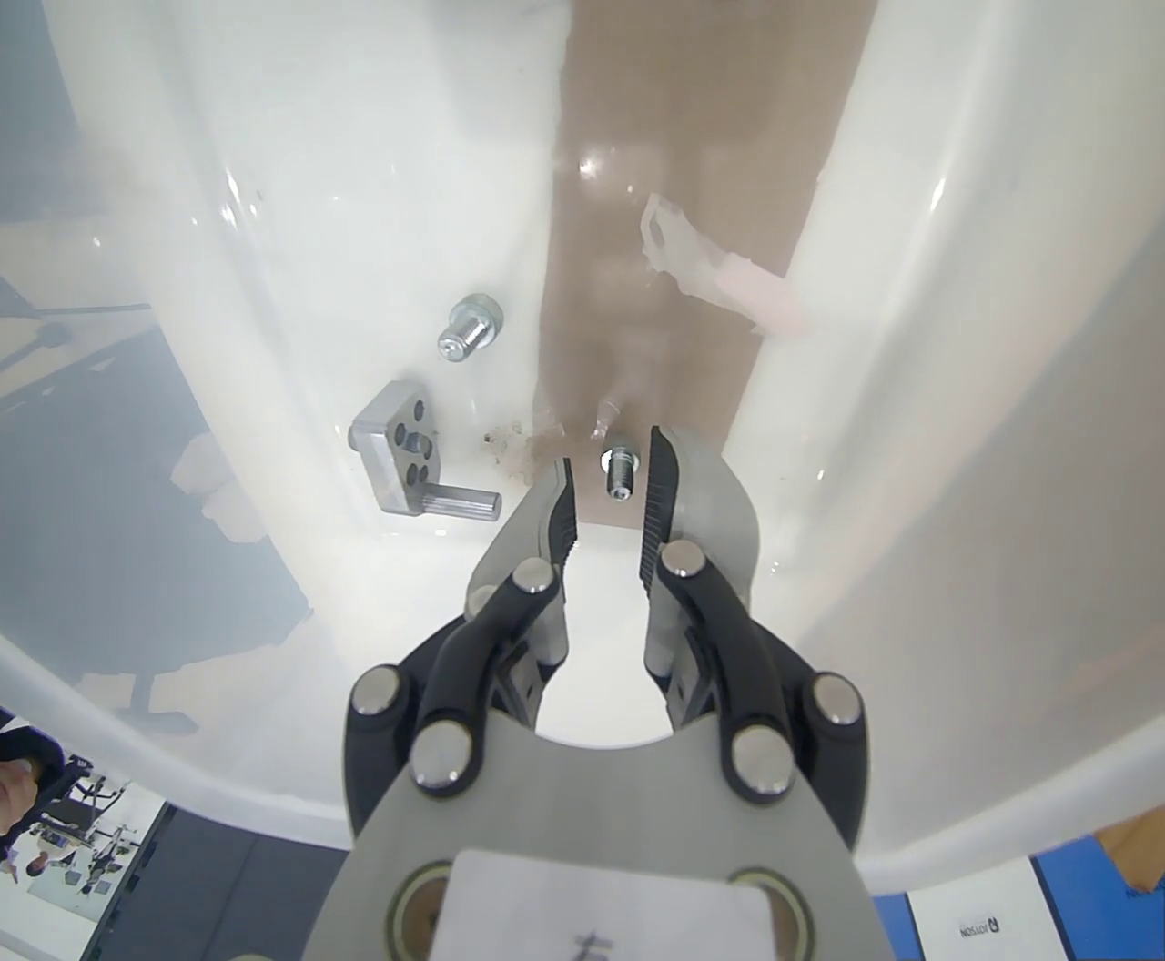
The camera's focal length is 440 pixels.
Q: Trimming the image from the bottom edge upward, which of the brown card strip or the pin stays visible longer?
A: the brown card strip
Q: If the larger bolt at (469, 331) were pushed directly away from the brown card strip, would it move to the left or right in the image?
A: left
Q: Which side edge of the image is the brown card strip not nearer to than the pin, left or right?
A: left
